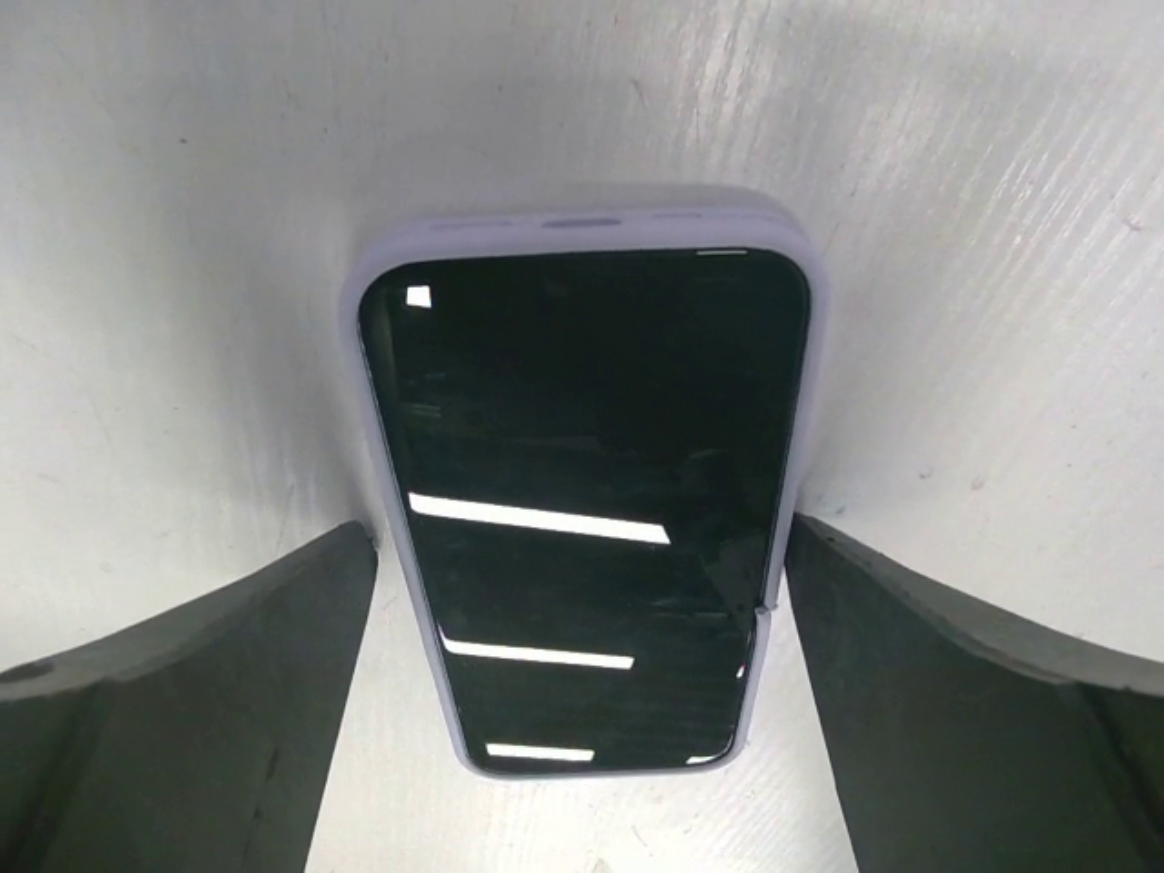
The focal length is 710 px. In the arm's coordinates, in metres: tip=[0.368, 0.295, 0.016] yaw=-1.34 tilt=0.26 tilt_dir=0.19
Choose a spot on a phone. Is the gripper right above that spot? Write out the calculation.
Phone: at (588, 382)
Where the gripper would land: (577, 529)
Offset right in the picture ~ 0.003 m
Offset up in the picture ~ 0.042 m
Picture right, in the arm's axes = (cos(yaw), sin(yaw)) = (cos(-1.34), sin(-1.34)) = (0.229, -0.973)
Picture up, in the arm's axes = (-sin(yaw), cos(yaw)) = (0.973, 0.229)
Move = offset right * picture right + offset up * picture up = 0.003 * (0.229, -0.973) + 0.042 * (0.973, 0.229) = (0.042, 0.007) m
Goal = tip + move = (0.368, 0.295) + (0.042, 0.007) = (0.410, 0.302) m
Length of the move = sqrt(0.042**2 + 0.007**2) = 0.043 m
Lined up (within 0.02 m)? 0.043 >= 0.02, so no
